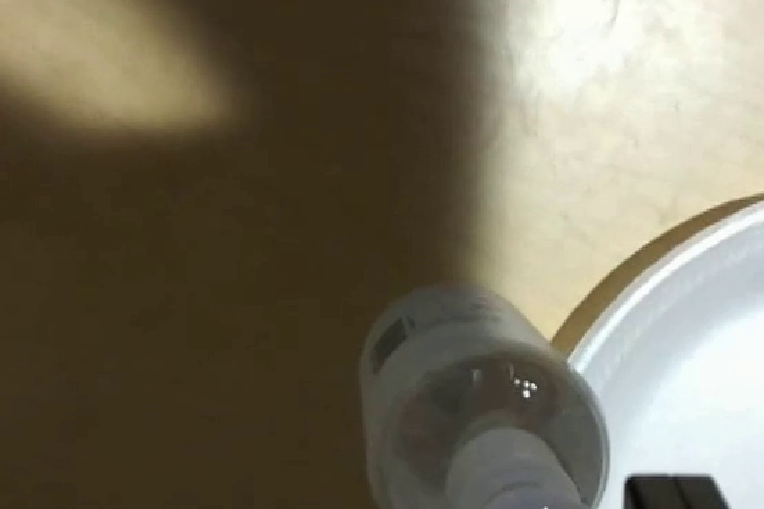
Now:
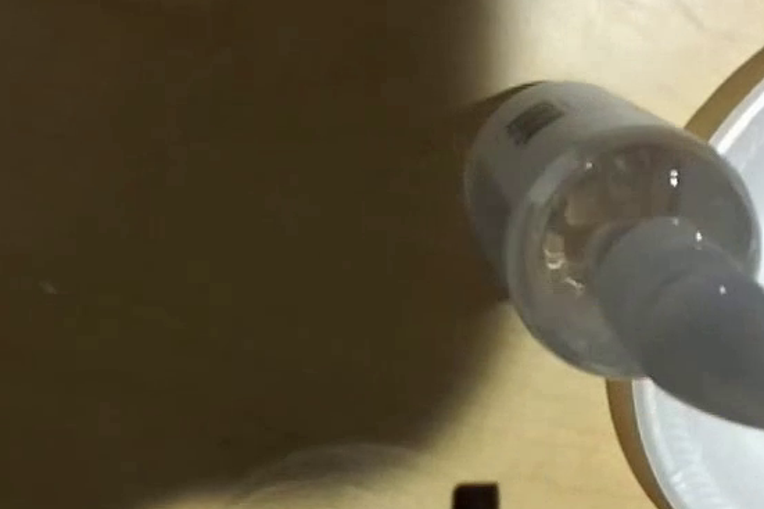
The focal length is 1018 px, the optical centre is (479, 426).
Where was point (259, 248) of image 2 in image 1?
[170, 446]
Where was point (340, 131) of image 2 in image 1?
[246, 339]
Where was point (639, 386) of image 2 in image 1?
out of view
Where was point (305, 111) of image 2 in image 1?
[214, 322]
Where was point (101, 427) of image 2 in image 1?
out of view
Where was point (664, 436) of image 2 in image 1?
out of view
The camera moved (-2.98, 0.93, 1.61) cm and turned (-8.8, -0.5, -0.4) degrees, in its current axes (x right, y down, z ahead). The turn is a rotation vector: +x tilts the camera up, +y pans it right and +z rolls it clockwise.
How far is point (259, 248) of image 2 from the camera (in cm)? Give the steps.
Same point in image 1: (170, 446)
Lens distortion: small
Without the rotation = (170, 446) rotated by (8.8, 0.5, 0.4) degrees = (177, 287)
Shift in x = 177 - 259 = -82 px
Pixels from centre = 177 - 479 = -302 px
Depth = (focal length × move right - pixels from centre × move ahead) / shift = (1018 × (-2.98) - (-302) × 1.61) / (-82) = (-3033.64 - (-486.22)) / (-82) = -2547.42 / (-82) = 31.1 cm
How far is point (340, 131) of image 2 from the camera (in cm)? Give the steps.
Same point in image 1: (246, 339)
Lens distortion: small
Without the rotation = (246, 339) rotated by (8.8, 0.5, 0.4) degrees = (251, 177)
Shift in x = 251 - 340 = -89 px
Pixels from centre = 251 - 479 = -228 px
Depth = (focal length × move right - pixels from centre × move ahead) / shift = (1018 × (-2.98) - (-228) × 1.61) / (-89) = (-3033.64 - (-367.08)) / (-89) = -2666.56 / (-89) = 30.0 cm
